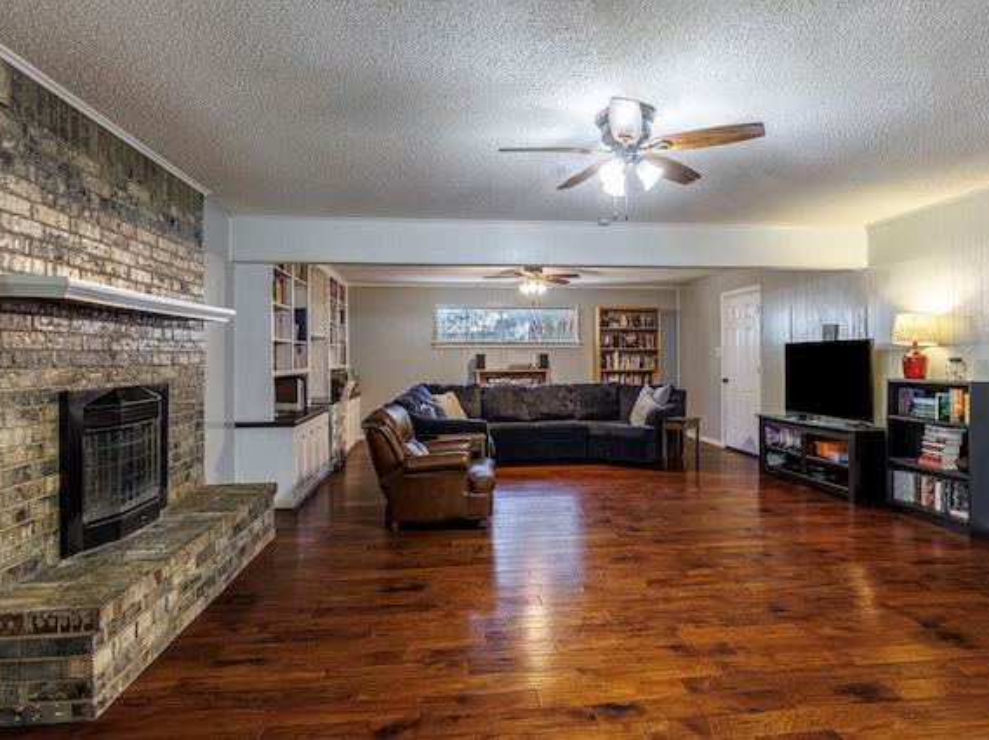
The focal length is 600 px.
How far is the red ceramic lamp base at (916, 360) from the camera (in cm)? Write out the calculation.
Endpoints: (914, 341), (914, 379)
Real size ~ 29.5 cm
Size in pixels = 379 - 341 = 38 px
Distance from the camera = focal length * real size / size in pixels = 600 * 29.5 / 38 = 465.8 cm
